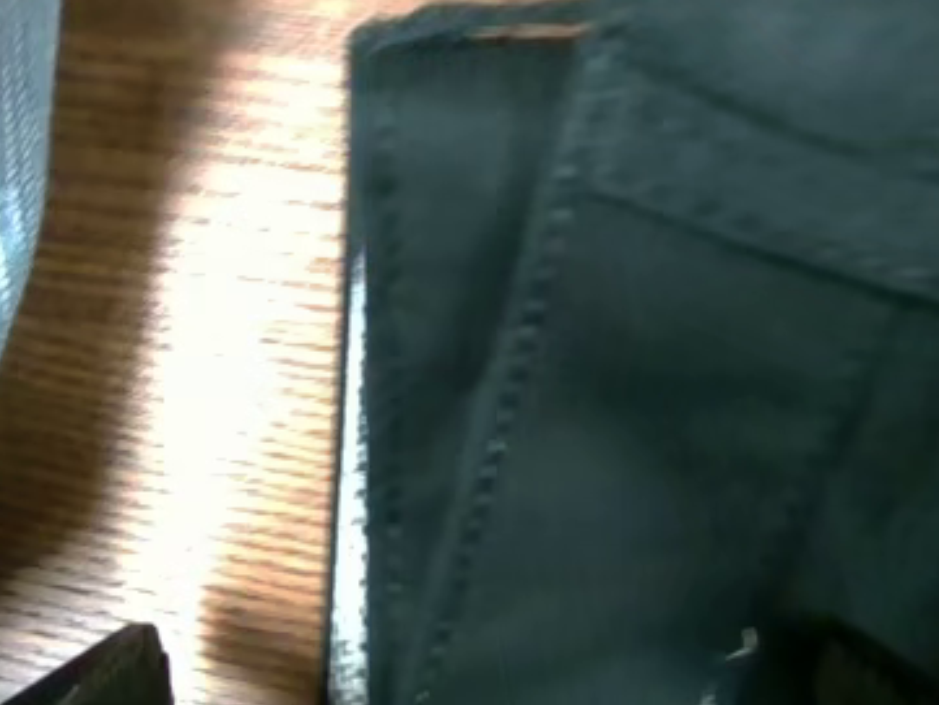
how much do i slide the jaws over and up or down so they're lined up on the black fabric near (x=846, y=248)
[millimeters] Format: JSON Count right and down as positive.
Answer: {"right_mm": 42, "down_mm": -41}
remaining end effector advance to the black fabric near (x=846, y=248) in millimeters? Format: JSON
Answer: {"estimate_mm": 25}
